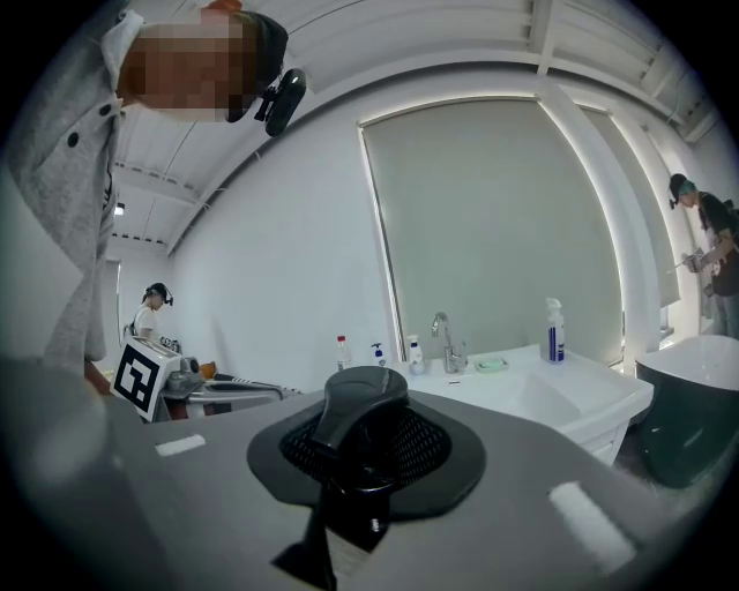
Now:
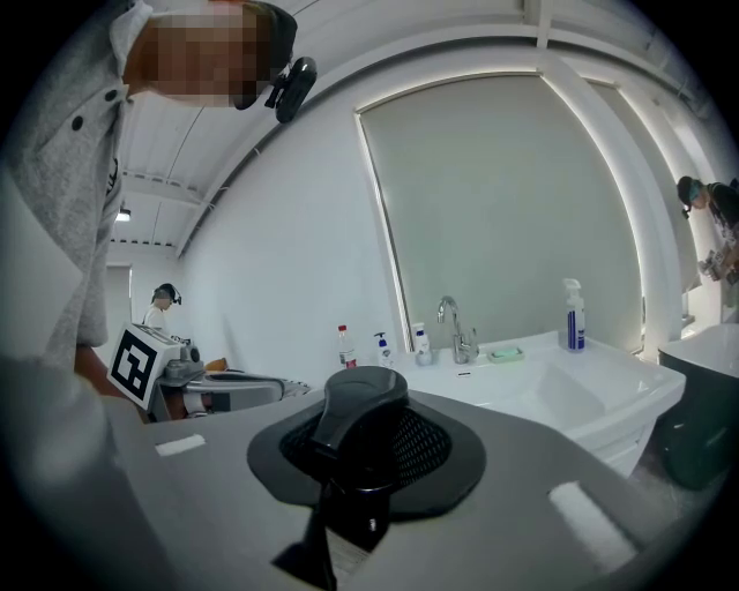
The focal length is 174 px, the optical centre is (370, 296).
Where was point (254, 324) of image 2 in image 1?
[247, 329]
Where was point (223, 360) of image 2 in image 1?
[212, 364]
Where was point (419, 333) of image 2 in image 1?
[413, 344]
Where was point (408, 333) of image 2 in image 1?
[401, 343]
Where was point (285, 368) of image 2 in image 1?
[278, 375]
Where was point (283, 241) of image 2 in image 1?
[281, 249]
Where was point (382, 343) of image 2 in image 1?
[378, 353]
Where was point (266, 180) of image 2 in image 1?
[265, 185]
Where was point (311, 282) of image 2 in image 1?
[308, 291]
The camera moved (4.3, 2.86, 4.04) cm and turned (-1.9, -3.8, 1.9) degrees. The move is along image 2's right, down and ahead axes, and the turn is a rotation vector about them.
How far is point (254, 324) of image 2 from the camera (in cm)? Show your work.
In image 1: (247, 329)
Lens distortion: too large to triangulate
Estimated depth ~ 128.3 cm
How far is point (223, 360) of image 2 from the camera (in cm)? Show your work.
In image 1: (212, 364)
Lens distortion: too large to triangulate
Estimated depth ~ 154.9 cm
